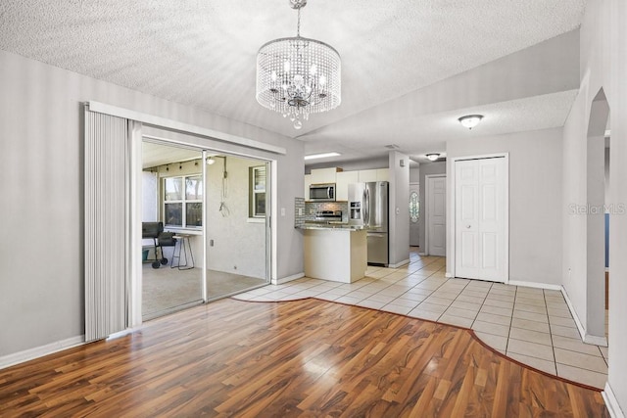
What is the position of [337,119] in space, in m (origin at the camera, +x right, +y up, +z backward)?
(0.36, 1.35, -4.91)

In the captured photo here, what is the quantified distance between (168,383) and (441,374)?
77.4 inches

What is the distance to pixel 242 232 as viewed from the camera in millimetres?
4996

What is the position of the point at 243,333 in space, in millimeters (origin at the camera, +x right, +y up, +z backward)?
(-687, -1219, -3178)

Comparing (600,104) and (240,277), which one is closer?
(600,104)

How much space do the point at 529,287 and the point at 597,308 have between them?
2.22m

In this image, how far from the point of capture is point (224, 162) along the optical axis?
182 inches

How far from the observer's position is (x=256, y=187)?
5.13m

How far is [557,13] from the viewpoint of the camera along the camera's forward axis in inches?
114

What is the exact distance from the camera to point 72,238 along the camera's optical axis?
2.87 m

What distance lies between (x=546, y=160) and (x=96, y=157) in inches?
229

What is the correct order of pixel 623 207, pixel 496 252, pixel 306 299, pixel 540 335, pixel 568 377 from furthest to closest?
pixel 496 252, pixel 306 299, pixel 540 335, pixel 568 377, pixel 623 207

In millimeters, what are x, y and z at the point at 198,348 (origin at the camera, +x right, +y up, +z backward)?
(-1014, -1225, -2855)

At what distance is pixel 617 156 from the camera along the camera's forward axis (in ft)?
6.53

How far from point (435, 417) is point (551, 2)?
3.35 meters

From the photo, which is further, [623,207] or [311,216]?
[311,216]

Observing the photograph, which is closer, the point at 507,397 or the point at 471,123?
the point at 507,397

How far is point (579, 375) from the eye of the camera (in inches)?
93.5

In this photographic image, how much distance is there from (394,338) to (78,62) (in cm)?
372

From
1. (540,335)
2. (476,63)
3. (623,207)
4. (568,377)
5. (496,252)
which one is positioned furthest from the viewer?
(496,252)

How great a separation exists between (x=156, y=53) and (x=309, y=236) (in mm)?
3652

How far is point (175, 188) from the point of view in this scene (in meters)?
3.93

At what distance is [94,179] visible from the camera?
116 inches
